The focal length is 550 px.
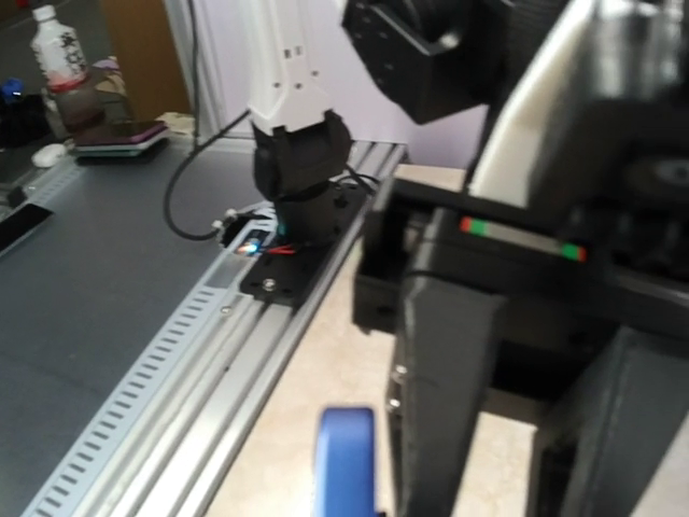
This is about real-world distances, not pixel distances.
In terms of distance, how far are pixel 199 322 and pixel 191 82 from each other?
39.8cm

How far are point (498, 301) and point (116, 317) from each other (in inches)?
19.00

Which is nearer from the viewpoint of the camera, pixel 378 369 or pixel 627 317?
pixel 627 317

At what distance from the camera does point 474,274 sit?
0.381 feet

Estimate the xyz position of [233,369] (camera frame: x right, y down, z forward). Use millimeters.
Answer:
(-90, 94, 455)

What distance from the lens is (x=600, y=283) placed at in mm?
116

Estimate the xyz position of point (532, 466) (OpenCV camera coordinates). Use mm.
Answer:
(53, 57, 141)

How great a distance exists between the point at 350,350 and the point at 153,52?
137.5 cm

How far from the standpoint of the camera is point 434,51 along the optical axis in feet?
0.632

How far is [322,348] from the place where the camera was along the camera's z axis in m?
0.463

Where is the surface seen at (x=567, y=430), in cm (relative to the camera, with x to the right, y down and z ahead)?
(5.3, 4.0, 12.0)

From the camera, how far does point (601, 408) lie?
105 millimetres

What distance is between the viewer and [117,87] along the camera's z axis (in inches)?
103.96

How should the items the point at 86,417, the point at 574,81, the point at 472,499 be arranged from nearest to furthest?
the point at 574,81 < the point at 472,499 < the point at 86,417

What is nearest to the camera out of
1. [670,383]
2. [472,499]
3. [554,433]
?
[670,383]

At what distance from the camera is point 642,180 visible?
0.238 feet

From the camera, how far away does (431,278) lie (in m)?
0.116

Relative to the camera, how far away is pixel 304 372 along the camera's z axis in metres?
0.446

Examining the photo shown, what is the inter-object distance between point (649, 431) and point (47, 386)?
0.492 m

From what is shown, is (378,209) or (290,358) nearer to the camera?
(378,209)

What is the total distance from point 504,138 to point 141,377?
1.379 ft

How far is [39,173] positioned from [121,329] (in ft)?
1.456

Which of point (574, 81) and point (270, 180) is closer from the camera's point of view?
point (574, 81)
